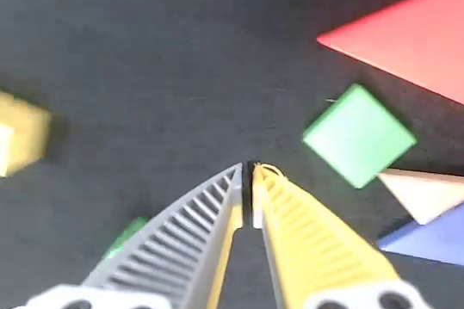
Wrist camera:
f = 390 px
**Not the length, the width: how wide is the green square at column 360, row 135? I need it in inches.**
1.5 in.

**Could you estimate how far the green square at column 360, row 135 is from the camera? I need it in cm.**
17.0 cm.

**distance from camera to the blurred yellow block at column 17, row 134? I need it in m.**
0.178 m.

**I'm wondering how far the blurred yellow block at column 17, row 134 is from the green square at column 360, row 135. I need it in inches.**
6.1 in.

